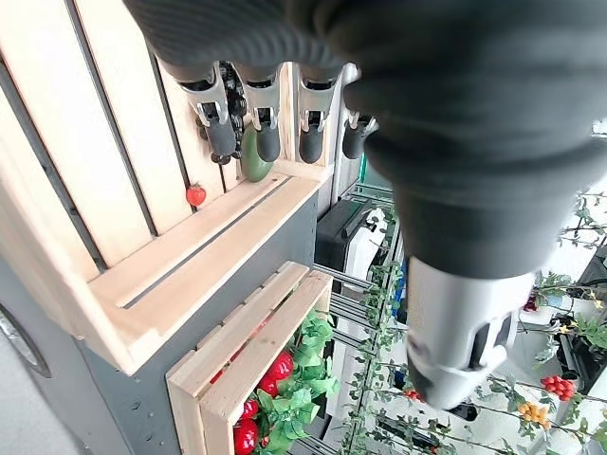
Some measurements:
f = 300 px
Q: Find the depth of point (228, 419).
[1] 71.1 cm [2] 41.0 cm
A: 2
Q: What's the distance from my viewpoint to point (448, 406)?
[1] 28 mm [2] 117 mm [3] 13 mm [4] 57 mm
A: 2
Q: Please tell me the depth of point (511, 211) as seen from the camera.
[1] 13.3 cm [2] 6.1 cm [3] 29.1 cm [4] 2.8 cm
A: 2
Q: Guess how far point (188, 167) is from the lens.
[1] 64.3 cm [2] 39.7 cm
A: 2
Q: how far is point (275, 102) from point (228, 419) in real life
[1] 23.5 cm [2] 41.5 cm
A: 2
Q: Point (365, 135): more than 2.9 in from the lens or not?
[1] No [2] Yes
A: 2
